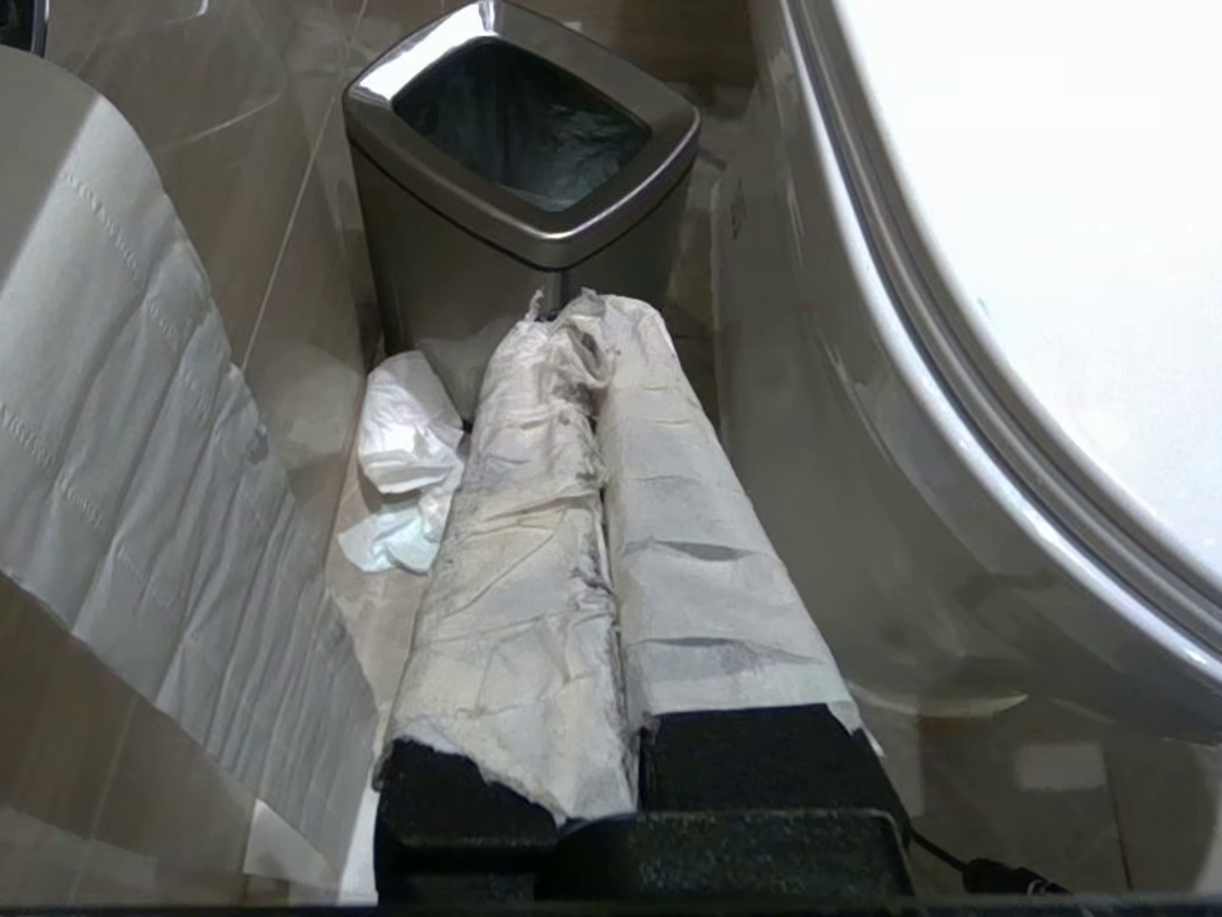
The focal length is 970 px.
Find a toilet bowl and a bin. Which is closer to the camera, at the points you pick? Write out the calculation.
Toilet bowl: pixel (1080, 226), depth ~ 39.7 cm
Bin: pixel (522, 141), depth ~ 78.0 cm
Depths: 39.7 < 78.0
Answer: toilet bowl
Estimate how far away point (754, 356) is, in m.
0.71
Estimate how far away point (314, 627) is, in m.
0.44
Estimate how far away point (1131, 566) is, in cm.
33.6
